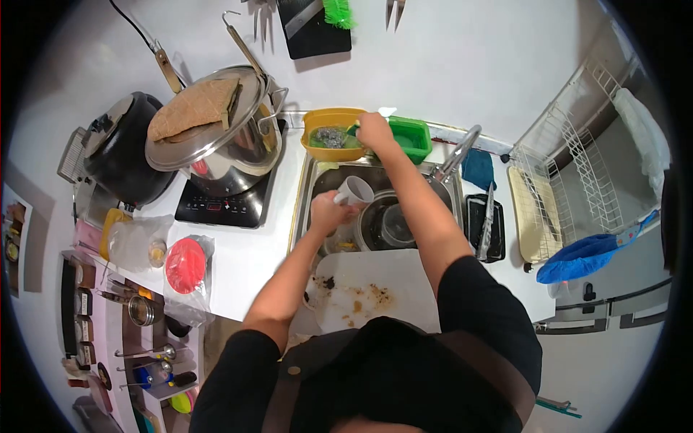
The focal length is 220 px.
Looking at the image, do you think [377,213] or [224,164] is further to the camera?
[377,213]

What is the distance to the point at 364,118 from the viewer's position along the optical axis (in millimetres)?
438

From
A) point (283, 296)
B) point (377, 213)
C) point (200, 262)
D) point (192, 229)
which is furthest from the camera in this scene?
point (377, 213)

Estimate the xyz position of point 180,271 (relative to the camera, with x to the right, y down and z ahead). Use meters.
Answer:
(-0.417, 0.139, 0.454)

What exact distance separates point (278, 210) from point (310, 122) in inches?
10.63

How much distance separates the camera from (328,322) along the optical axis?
45.7 cm

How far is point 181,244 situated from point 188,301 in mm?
153

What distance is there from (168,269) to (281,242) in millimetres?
337

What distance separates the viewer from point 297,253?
405 mm

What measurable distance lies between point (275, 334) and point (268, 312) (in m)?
0.043

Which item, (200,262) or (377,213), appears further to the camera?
(377,213)

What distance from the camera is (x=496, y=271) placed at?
1.611 feet

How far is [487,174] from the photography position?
593mm

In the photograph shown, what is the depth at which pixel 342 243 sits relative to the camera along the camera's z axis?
0.720 m

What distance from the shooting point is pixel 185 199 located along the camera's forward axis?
1.671ft

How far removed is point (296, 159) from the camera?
0.627 meters

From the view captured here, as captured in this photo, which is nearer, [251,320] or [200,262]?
[251,320]

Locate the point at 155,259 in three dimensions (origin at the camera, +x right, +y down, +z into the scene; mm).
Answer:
(-540, 121, 470)

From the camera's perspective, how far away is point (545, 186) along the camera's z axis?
559mm

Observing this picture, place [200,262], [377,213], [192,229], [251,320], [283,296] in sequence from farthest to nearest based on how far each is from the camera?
[377,213], [192,229], [200,262], [283,296], [251,320]

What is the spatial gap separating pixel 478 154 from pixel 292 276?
0.684m

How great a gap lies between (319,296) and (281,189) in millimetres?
304

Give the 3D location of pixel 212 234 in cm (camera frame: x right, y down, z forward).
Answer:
(-35.1, 4.3, 53.4)
